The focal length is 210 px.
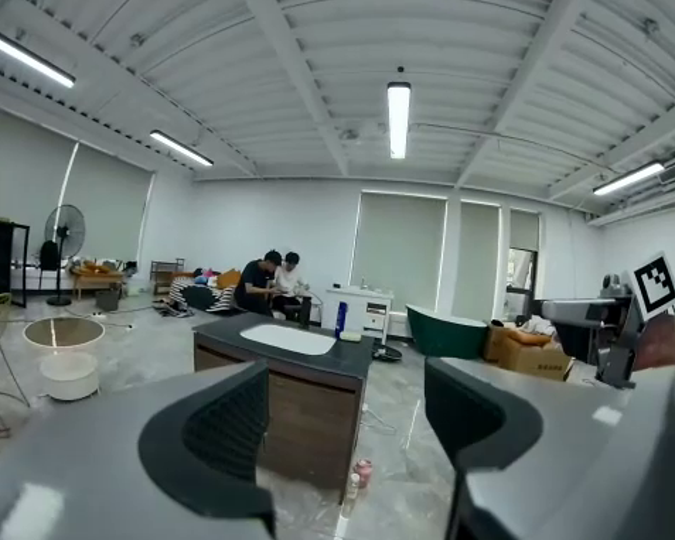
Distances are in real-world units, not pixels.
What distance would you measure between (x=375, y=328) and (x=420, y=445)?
6.566ft

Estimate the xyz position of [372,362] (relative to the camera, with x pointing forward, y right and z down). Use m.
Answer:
(2.616, 0.442, 1.204)

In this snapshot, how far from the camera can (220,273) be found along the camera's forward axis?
14.722ft

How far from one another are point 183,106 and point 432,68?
3103 millimetres

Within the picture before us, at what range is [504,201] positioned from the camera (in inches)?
127.32

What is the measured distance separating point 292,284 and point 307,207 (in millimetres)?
1736

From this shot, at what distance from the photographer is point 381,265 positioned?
3839 millimetres

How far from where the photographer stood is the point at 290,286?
3181 millimetres

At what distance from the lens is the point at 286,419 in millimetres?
806

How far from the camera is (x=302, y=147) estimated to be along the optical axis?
3.224m

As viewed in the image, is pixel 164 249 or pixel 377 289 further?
pixel 164 249

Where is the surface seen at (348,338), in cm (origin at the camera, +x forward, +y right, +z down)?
(108.7, 5.6, 35.9)

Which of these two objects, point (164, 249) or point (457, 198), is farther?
point (164, 249)

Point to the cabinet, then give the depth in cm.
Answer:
(309, 416), 78.1 cm

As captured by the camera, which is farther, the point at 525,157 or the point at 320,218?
the point at 320,218

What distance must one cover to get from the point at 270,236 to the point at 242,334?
357.4 centimetres

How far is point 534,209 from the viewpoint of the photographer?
3060mm

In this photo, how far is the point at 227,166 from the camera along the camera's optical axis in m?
4.252
